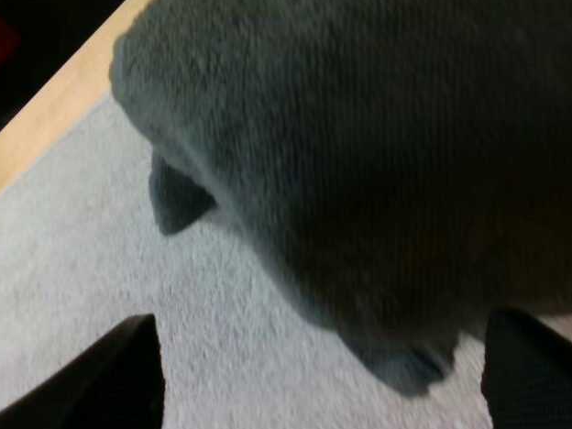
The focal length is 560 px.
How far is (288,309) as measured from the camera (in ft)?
0.901

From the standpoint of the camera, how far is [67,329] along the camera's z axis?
38.8 centimetres

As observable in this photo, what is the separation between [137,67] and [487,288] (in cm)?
12.7

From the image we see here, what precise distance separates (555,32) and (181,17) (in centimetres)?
10.2

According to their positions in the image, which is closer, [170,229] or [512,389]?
[512,389]

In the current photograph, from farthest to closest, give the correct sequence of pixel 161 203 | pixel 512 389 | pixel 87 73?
1. pixel 87 73
2. pixel 161 203
3. pixel 512 389

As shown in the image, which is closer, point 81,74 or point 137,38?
point 137,38

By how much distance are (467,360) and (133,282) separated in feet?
0.702

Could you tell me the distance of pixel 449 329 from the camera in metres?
0.174

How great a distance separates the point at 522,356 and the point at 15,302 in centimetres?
42.6

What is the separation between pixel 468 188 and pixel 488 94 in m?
0.025

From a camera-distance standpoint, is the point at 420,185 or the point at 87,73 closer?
the point at 420,185

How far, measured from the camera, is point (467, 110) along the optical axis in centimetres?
14.6

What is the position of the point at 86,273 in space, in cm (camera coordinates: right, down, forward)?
(-13.6, 4.0, 38.4)

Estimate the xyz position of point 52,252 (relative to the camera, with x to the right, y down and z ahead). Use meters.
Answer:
(-0.171, 0.028, 0.413)

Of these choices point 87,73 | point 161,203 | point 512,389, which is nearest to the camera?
point 512,389

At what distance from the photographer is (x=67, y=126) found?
42.8cm

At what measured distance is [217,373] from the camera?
0.296m

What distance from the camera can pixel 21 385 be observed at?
0.413 m

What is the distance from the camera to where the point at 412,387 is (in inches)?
7.31

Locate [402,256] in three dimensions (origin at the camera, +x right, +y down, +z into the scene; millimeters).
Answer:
(34, 12, 160)

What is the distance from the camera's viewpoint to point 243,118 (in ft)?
0.503
